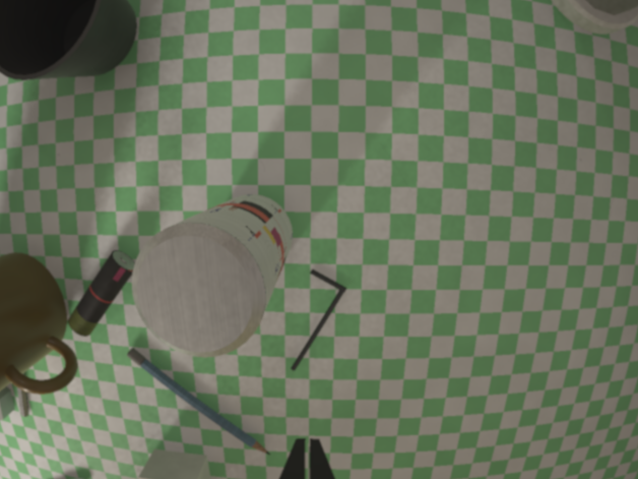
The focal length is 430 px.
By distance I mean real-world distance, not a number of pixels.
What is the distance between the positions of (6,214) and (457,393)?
1.255ft

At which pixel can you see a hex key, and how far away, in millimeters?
[324, 317], 290 millimeters

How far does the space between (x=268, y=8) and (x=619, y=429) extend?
1.509 ft

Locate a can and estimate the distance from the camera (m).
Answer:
(212, 275), 0.150 m

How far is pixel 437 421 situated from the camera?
308 mm

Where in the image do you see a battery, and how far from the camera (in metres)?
(102, 293), 0.272 metres

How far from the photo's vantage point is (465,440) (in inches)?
12.25

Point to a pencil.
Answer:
(193, 401)

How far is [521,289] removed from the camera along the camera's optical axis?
0.942ft

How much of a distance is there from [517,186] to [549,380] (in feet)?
0.522

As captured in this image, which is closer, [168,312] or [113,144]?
[168,312]

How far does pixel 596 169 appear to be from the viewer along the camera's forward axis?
0.885ft

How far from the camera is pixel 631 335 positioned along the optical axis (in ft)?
0.961

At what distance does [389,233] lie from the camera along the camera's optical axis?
0.924 feet

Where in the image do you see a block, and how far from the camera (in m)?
[175, 469], 0.296 m

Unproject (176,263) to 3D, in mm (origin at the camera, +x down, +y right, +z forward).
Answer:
(9, -51, 149)

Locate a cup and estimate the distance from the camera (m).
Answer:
(52, 33), 0.242 m

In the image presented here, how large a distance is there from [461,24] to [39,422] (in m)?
0.481

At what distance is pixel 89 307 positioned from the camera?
0.274m

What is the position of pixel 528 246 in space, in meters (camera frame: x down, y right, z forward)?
(0.005, 0.148, 0.281)

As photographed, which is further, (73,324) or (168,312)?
(73,324)

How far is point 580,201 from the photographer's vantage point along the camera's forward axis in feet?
0.900
